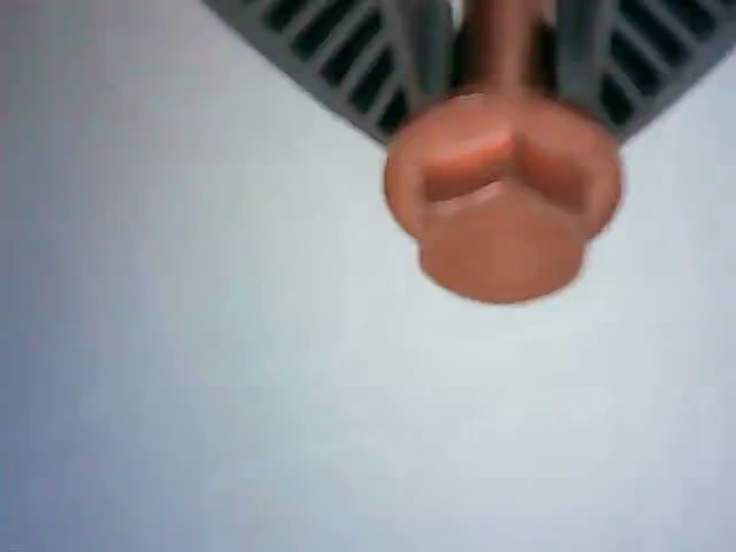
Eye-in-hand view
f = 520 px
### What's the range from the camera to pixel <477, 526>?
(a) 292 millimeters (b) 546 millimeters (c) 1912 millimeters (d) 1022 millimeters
(a)

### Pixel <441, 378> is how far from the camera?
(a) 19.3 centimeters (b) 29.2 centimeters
(b)

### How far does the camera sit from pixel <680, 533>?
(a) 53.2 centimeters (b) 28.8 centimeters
(b)

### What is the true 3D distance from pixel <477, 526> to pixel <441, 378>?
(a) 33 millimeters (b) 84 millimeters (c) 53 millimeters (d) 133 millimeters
(b)

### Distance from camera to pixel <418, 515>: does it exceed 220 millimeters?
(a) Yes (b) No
(a)

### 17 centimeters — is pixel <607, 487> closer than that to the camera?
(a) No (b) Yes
(a)

